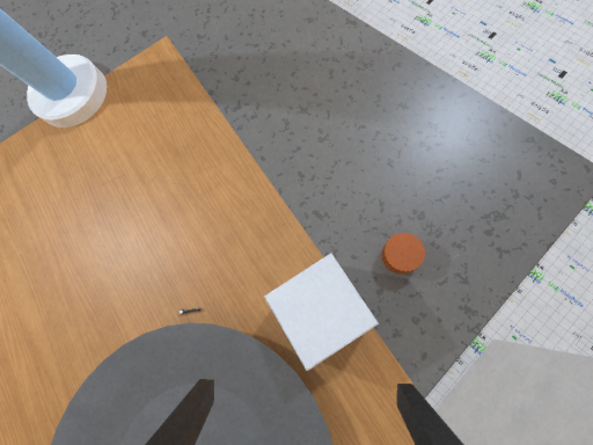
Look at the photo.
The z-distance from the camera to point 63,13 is 441 mm.
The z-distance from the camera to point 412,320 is 284 mm.
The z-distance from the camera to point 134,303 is 321 mm.
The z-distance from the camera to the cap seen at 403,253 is 278 mm.
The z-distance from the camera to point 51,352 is 319 mm.
